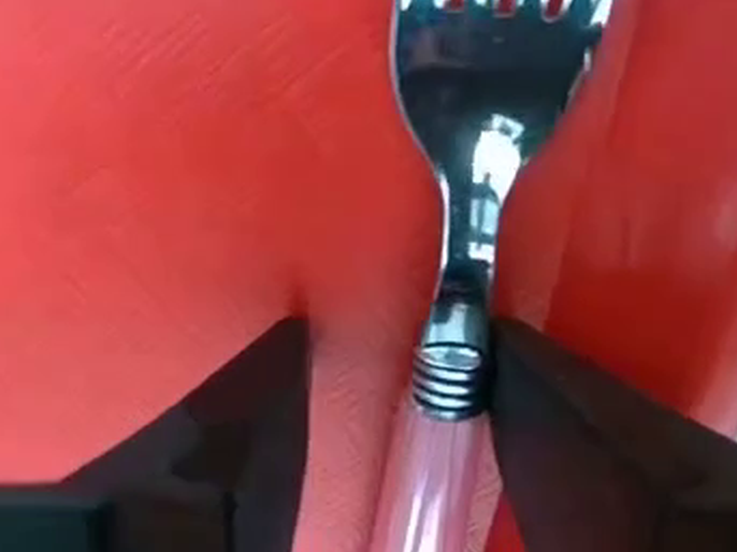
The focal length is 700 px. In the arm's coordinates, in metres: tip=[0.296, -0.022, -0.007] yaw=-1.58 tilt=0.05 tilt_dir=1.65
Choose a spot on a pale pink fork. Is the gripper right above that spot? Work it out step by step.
Pale pink fork: at (467, 162)
Going straight down, the gripper lands at: (400, 348)
Offset right in the image: about 0.007 m
Offset up in the image: about 0.031 m
Image right, in the arm's axes = (cos(yaw), sin(yaw)) = (cos(-1.58), sin(-1.58)) = (-0.009, -1.000)
Image up, in the arm's axes = (-sin(yaw), cos(yaw)) = (1.000, -0.009)
Move = offset right * image right + offset up * image up = 0.007 * (-0.009, -1.000) + 0.031 * (1.000, -0.009) = (0.031, -0.007) m
Target = tip + move = (0.296, -0.022) + (0.031, -0.007) = (0.327, -0.029) m
Distance to move = sqrt(0.031^2 + (-0.007)^2) = 0.032 m
Lined up (within 0.02 m)? 0.032 >= 0.02, so no
